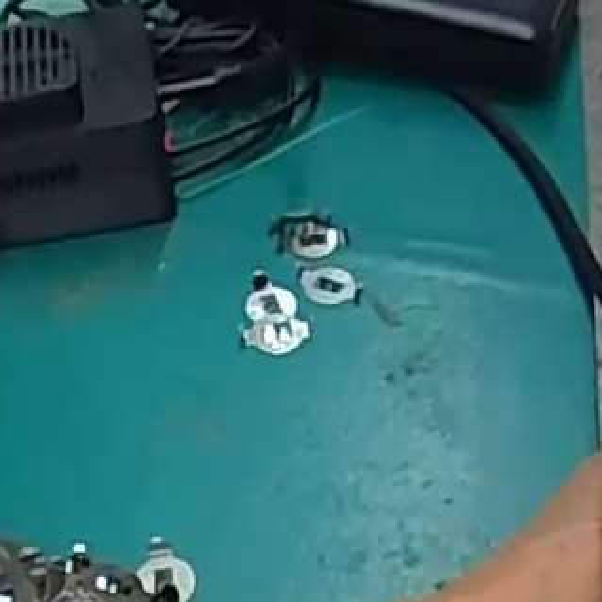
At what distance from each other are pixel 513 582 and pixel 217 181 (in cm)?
23.1

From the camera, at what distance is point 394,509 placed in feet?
1.059

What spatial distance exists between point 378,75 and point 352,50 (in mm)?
14

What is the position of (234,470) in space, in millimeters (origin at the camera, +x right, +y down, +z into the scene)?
(-19, 49, 337)

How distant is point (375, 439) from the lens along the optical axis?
13.40 inches

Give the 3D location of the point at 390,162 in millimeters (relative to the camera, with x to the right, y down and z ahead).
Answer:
(33, -51, 432)

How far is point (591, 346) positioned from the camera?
36.0 centimetres

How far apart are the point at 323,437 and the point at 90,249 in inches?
4.75

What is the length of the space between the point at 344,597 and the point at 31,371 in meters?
0.128

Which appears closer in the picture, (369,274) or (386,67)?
(369,274)

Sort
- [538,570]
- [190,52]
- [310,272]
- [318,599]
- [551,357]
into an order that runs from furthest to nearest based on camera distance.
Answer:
[190,52] → [310,272] → [551,357] → [318,599] → [538,570]

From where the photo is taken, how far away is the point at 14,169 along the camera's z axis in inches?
15.36

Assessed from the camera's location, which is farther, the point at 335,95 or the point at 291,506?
the point at 335,95

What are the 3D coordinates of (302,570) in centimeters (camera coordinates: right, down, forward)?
(0.1, 7.3, 31.0)

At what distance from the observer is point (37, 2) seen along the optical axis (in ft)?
1.548

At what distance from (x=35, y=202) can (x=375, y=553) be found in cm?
17.5

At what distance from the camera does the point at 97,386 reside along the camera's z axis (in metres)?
0.363

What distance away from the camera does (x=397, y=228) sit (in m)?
0.402

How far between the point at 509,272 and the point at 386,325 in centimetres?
4.6

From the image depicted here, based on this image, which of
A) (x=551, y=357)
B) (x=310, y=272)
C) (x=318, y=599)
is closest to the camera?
(x=318, y=599)

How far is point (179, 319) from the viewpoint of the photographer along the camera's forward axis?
0.384m

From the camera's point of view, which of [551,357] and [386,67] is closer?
[551,357]

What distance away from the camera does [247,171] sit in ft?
1.422
